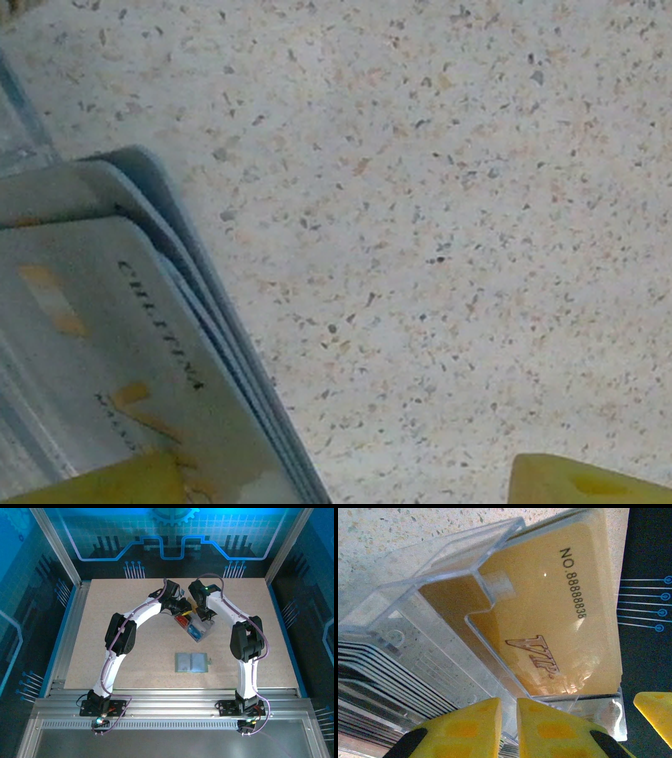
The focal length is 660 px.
Tell me how to nudge the arm so it's aiming right at the pale cards at pixel column 135, row 338. Use inches. Count right and up as positive. Answer: [-1.0, 1.0]
